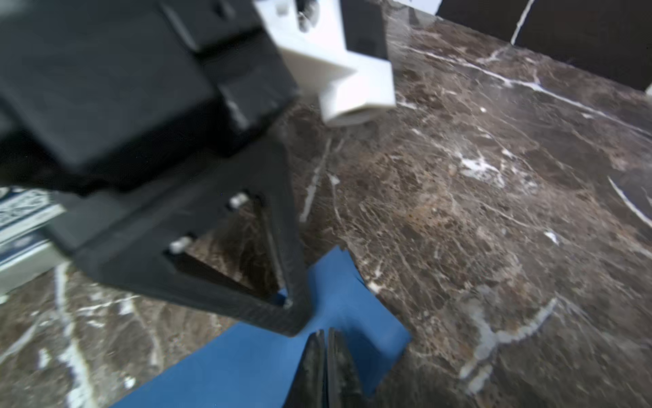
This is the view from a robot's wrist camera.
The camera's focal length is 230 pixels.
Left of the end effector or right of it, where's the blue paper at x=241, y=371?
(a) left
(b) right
(a)
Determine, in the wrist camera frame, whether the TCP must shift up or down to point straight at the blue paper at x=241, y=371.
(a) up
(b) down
(b)
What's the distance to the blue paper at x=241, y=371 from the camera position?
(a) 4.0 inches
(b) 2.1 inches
(a)
